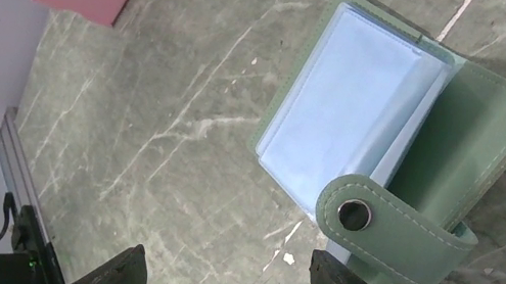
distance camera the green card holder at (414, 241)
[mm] 129 mm.
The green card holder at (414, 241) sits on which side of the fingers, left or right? Right.
